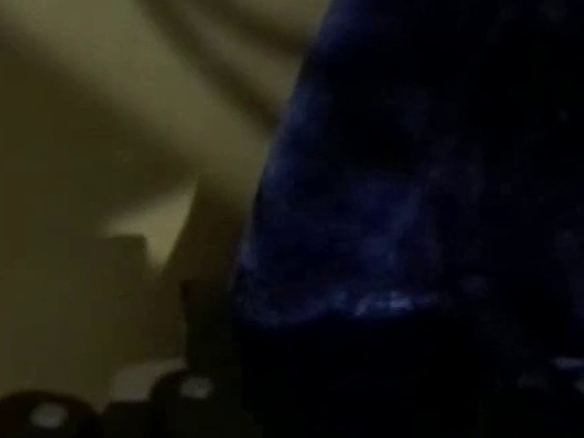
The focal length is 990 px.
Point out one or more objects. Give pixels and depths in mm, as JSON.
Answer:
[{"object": "sock", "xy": [505, 72], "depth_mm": 159}]

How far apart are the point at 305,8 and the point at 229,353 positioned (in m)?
0.076

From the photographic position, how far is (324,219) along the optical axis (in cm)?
15.7

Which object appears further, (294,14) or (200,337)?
(294,14)

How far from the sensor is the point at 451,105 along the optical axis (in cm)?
15.9

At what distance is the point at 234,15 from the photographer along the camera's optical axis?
0.188 meters

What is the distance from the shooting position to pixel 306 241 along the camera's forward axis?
157 millimetres

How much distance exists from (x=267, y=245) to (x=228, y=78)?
0.050 m

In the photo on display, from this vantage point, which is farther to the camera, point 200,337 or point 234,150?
point 234,150

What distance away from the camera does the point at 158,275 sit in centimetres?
21.0

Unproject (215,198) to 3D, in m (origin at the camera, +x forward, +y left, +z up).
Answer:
(0.204, 0.016, 0.004)

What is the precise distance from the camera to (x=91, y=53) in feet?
0.620

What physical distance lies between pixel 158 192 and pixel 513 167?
7.3 cm

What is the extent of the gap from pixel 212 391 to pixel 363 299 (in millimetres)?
42

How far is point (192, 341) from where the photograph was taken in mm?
144

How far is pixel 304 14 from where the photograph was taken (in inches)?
7.45

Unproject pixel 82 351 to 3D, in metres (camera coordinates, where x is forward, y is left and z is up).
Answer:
(0.218, 0.047, -0.030)
